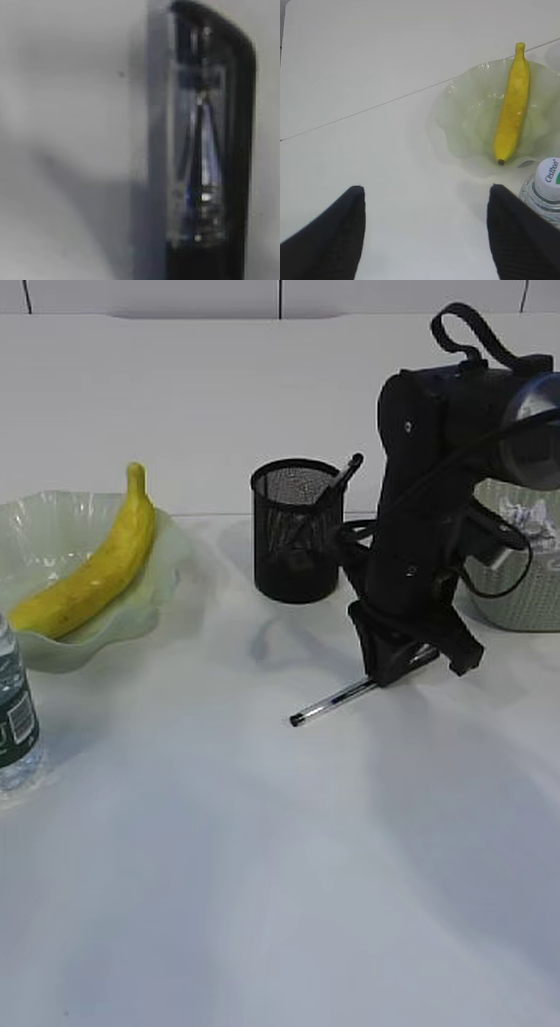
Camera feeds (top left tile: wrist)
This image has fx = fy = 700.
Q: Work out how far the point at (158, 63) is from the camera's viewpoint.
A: Its depth is about 4.3 in.
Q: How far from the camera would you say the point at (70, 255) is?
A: Around 4.8 in.
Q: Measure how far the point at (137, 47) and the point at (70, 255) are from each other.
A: roughly 1.5 in
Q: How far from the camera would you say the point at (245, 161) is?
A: 4.2 in or so.
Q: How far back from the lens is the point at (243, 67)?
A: 4.0 in or so.
